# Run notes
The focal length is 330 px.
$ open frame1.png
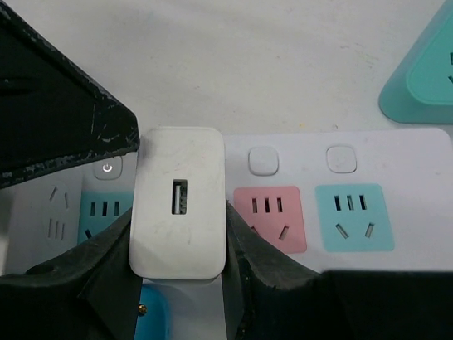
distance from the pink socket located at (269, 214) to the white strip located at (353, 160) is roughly six centimetres
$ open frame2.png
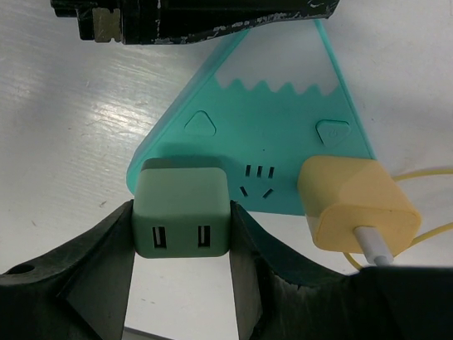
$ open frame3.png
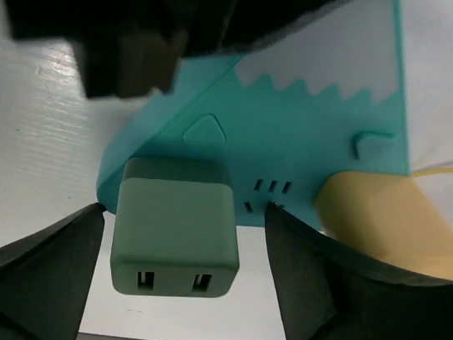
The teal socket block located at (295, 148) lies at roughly twelve centimetres from the camera.
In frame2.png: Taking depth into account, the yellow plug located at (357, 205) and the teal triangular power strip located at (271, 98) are six centimetres apart.
